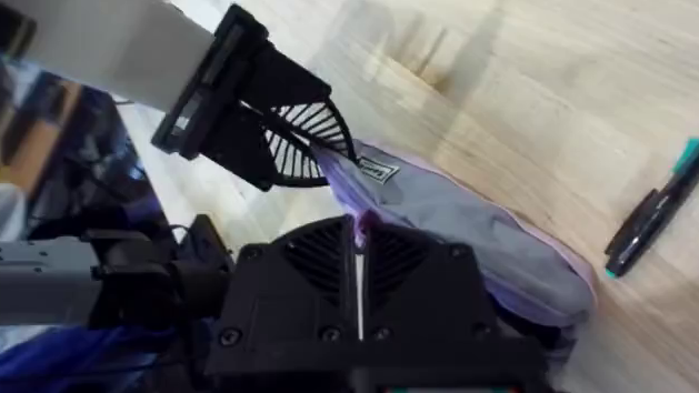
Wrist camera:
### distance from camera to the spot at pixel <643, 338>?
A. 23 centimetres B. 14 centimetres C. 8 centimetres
A.

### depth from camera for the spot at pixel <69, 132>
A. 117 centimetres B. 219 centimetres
A.

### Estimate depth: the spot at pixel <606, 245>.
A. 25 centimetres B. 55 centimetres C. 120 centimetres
A.

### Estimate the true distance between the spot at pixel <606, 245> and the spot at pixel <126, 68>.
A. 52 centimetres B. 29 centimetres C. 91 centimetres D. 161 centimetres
B.

